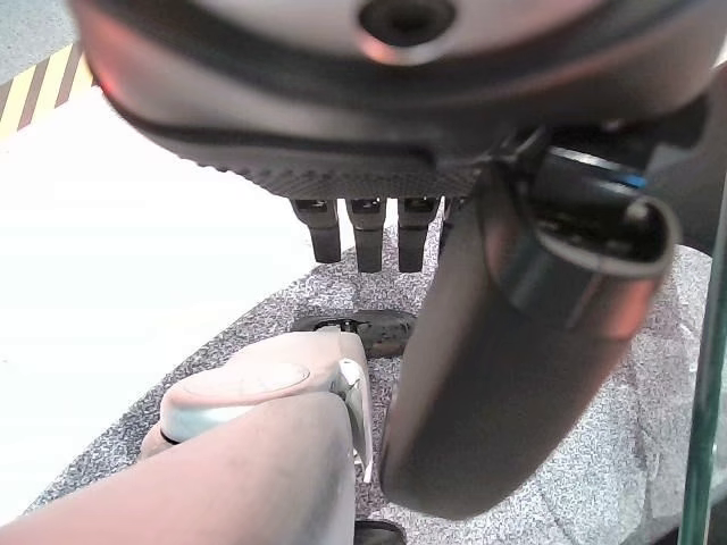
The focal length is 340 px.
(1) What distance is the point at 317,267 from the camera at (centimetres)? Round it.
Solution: Roughly 49 cm.
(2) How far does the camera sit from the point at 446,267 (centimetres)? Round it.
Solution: 7 cm or so.
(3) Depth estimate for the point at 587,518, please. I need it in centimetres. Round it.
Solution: About 52 cm from the camera.
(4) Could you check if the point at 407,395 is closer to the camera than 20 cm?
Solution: yep
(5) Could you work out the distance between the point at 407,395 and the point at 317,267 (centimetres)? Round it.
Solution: Straight line: 42 cm.
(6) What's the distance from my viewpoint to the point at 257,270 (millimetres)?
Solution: Roughly 479 mm from the viewpoint.
